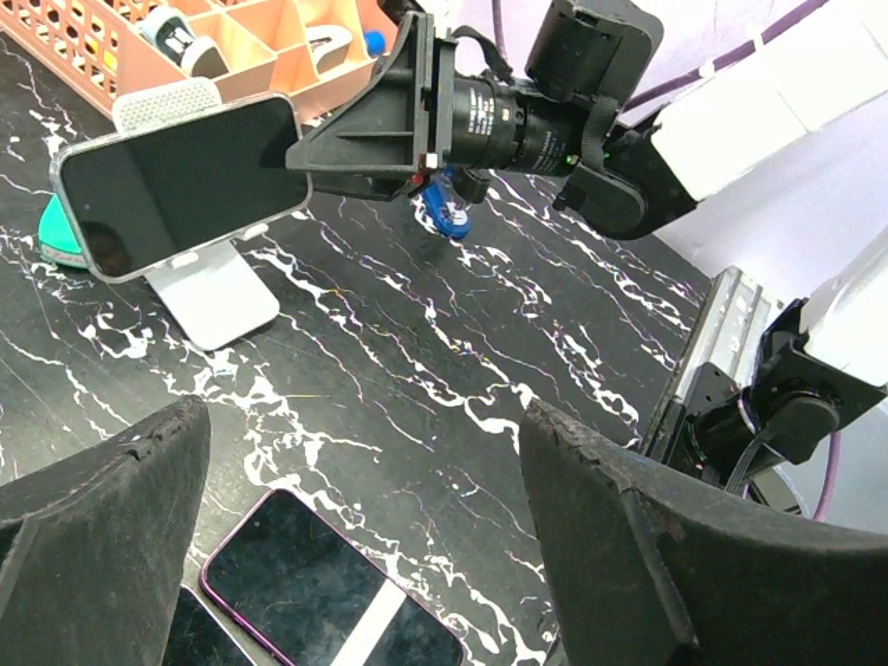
- Which side of the image centre is crowded by the phone at x=172, y=188, left or right?
- Left
- Of the two upright gridlines in a rule-of-thirds overlay, which one, right or left, is closer to the white stand at x=212, y=292?
- Left
